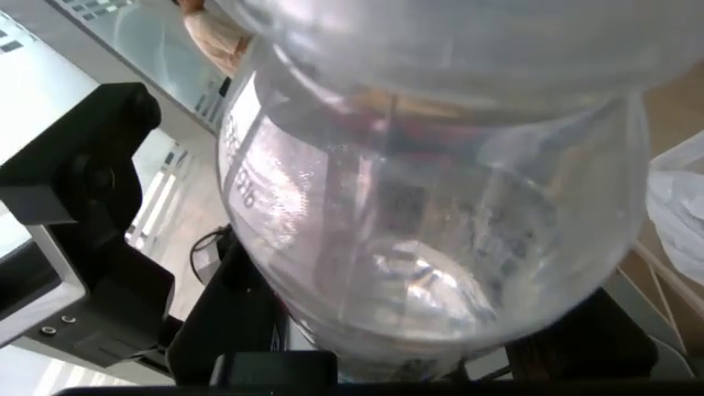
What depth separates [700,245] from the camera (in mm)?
395

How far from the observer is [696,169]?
17.05 inches

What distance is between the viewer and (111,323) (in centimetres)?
25.5

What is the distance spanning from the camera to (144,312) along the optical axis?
264mm

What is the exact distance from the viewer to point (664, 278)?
0.478 m

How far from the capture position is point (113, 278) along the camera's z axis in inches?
9.64

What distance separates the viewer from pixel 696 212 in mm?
391

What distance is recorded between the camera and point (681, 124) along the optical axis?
56.3 centimetres

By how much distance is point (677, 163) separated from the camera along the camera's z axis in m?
0.448
